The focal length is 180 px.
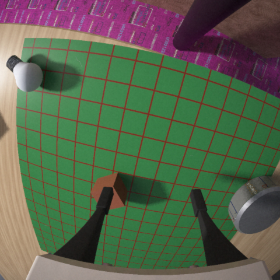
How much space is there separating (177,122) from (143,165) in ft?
0.201

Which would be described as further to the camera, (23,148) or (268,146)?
(23,148)

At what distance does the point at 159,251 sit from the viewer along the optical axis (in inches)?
9.92

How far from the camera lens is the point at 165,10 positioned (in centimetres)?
72.4

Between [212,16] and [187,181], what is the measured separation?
34.8 cm

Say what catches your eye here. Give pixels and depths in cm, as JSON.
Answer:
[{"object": "block", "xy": [118, 190], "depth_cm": 18.3}, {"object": "can", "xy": [257, 205], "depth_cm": 16.6}, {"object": "bulb", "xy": [25, 73], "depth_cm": 13.9}]

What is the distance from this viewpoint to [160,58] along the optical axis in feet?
0.507

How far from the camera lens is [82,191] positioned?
0.709ft

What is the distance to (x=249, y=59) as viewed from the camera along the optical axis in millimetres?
765

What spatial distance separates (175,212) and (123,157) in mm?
105

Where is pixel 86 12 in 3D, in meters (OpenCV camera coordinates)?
(-0.311, -0.688, 0.748)

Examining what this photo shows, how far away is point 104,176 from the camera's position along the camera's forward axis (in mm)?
203

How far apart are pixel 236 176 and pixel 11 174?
12.79 inches

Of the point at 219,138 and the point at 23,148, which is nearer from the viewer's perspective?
the point at 219,138

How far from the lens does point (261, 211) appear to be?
17.0 cm

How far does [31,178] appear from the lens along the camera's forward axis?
0.218 meters

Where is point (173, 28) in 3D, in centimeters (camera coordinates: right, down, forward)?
(15.9, -56.8, 75.6)
